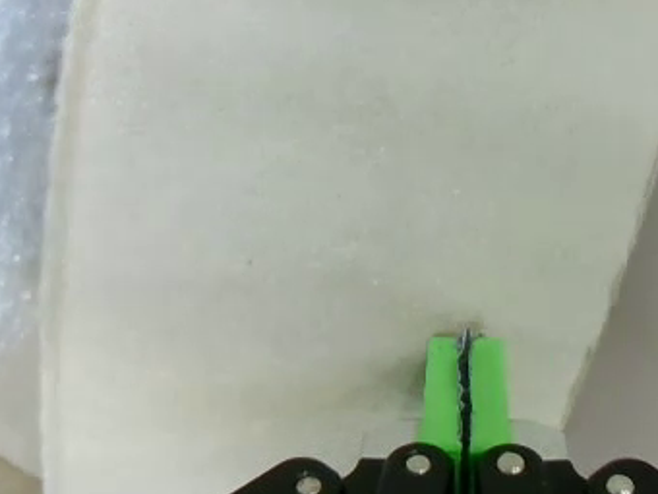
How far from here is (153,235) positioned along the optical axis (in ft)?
0.431

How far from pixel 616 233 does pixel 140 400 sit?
0.104 metres

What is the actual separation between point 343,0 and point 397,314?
0.200 feet

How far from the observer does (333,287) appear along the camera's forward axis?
13.6cm

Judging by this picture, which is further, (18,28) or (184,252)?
(18,28)

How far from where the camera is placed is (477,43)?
0.389 feet

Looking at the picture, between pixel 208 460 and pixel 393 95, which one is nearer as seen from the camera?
pixel 393 95

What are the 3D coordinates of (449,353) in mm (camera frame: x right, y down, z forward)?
(23, 21, 135)

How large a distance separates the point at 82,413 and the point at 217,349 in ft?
0.118

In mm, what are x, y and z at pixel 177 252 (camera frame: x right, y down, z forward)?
(-29, 1, 133)

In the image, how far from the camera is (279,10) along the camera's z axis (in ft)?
0.384

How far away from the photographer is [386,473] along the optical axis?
0.333ft

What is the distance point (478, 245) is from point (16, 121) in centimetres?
18.6

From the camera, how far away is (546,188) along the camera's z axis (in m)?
0.128

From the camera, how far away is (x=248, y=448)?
0.150 m

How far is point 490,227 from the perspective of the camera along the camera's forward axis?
0.131 metres

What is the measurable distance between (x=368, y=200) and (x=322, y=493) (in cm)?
5.5

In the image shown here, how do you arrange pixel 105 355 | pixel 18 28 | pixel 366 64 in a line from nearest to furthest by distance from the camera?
pixel 366 64
pixel 105 355
pixel 18 28

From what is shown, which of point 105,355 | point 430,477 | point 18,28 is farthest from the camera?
point 18,28

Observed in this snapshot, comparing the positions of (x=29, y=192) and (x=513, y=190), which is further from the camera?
(x=29, y=192)

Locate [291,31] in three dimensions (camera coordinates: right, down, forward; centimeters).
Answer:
(-0.7, -3.7, 11.8)

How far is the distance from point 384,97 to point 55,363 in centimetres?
8.8

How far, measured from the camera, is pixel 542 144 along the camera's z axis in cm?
12.5
